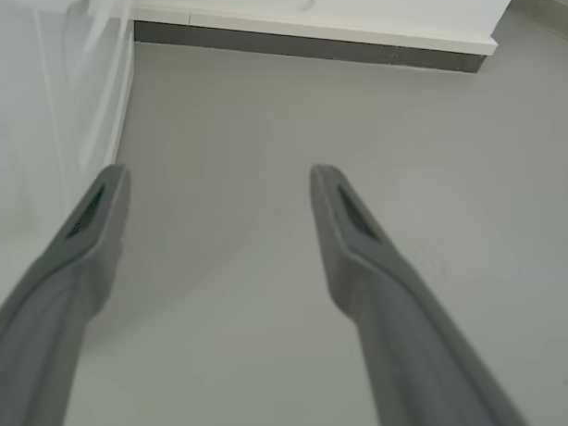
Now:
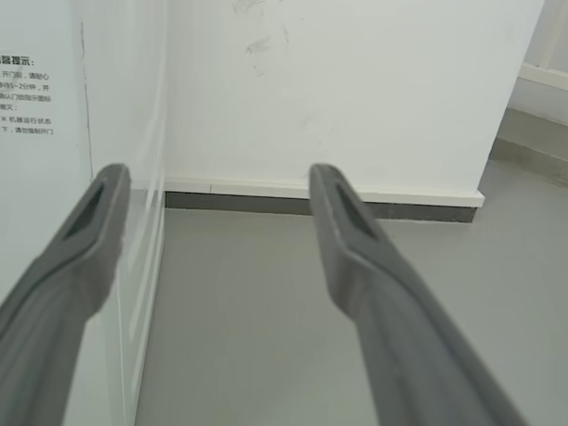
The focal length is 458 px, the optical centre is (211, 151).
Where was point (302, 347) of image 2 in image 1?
[282, 194]
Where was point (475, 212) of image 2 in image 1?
[484, 61]
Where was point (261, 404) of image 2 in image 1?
[234, 250]
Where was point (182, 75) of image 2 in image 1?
out of view
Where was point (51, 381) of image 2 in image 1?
on the gripper
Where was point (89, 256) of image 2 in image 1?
on the gripper
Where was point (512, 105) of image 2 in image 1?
out of view
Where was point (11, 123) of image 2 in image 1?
out of view
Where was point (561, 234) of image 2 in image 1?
out of view
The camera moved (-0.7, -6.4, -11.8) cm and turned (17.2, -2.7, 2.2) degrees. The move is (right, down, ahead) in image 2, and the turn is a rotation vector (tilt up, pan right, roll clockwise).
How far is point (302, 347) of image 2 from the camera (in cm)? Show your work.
Match in image 1: (282, 194)
Lens distortion: small
With the camera's turn undone = (282, 194) rotated by (-17.2, 2.7, -2.2) degrees = (315, 339)
Parallax in x = 315 − 302 = 13 px
Pixels from centre = 315 − 211 = 104 px
Depth = (focal length × move right − pixels from centre × move ahead) / parallax = (458 × (-0.7) − 104 × (-11.8)) / 13 = (-320.6 − (-1227.2)) / 13 = 906.6 / 13 = 69.7 cm
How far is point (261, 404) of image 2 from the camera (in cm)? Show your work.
Match in image 1: (234, 250)
Lens distortion: small
With the camera's turn undone = (234, 250) rotated by (-17.2, 2.7, -2.2) degrees = (267, 408)
Parallax in x = 267 − 261 = 6 px, too small to triangulate
Depth ≈ 62.7 cm
